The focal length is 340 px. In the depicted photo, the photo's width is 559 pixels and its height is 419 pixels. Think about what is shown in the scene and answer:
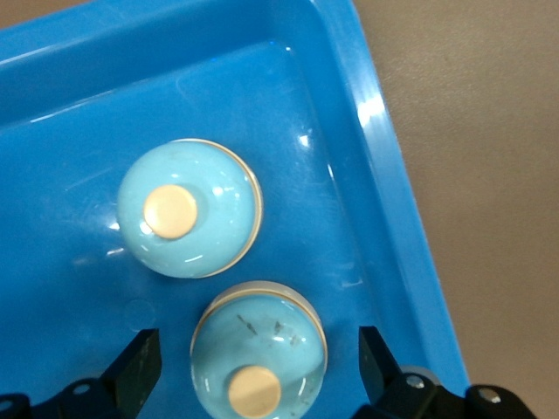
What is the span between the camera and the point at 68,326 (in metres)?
0.17

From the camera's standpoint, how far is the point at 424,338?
0.469 feet

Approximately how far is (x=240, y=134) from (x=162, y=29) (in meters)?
0.06

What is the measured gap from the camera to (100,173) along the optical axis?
0.555 ft

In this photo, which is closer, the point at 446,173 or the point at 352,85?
the point at 352,85

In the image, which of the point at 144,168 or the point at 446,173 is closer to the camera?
the point at 144,168

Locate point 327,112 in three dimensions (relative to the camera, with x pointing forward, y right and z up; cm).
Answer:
(15.7, 2.1, 4.6)

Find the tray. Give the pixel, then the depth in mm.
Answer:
[332,132], 158 mm

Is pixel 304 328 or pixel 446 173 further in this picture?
pixel 446 173

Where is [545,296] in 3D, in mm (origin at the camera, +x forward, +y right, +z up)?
(174, 137, -45)

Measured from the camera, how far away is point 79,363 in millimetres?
174

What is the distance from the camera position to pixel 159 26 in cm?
13.8

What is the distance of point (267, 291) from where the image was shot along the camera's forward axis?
0.518 feet

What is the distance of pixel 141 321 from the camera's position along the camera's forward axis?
0.17 meters

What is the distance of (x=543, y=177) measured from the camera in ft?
0.56

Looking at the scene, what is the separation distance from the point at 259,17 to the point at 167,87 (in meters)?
0.06

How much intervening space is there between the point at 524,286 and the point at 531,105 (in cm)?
9.3

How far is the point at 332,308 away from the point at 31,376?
0.16m
